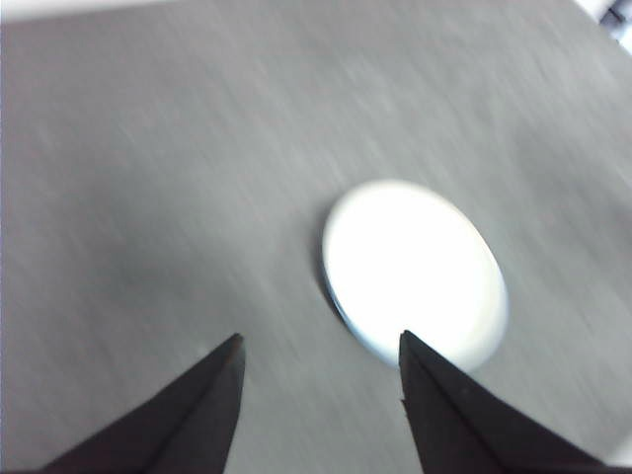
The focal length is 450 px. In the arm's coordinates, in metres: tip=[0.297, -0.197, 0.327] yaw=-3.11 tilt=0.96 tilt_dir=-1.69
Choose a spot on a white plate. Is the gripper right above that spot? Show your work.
White plate: at (416, 273)
Spot straight below the gripper: (251, 472)
Offset right in the image ≈ 0.162 m
Offset up in the image ≈ 0.196 m
Image right, in the arm's axes = (cos(yaw), sin(yaw)) = (cos(-3.11), sin(-3.11)) = (-1.000, -0.032)
Image up, in the arm's axes = (-sin(yaw), cos(yaw)) = (0.032, -1.000)
Move = offset right · image right + offset up · image up = 0.162 · (-1.000, -0.032) + 0.196 · (0.032, -1.000) = (-0.156, -0.201) m
Goal = tip + move = (0.297, -0.197) + (-0.156, -0.201) = (0.141, -0.398) m
Distance to move = √((-0.156)² + (-0.201)²) = 0.254 m
Lined up (within 0.02 m)? 0.254 ≥ 0.02, so no
